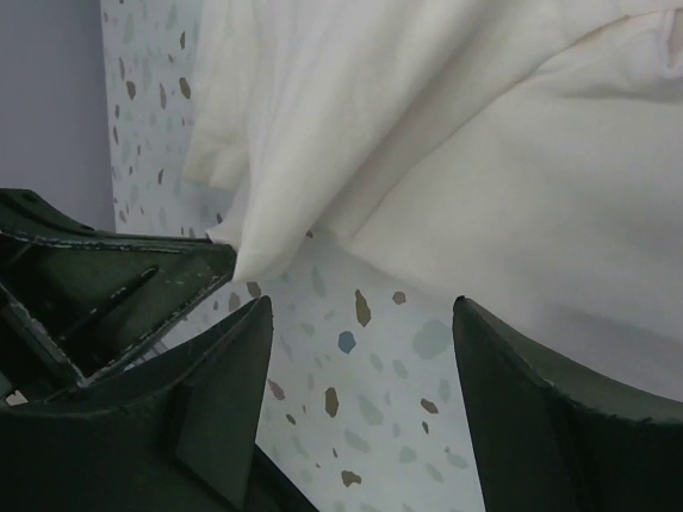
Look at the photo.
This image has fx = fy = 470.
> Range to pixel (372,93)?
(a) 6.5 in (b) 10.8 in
a
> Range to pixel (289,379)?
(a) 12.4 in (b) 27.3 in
a
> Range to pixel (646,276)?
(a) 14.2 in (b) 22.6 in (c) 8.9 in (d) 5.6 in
d
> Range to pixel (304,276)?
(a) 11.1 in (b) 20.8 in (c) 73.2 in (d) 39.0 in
a
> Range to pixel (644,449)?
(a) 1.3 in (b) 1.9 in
b
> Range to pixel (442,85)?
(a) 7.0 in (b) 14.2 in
a
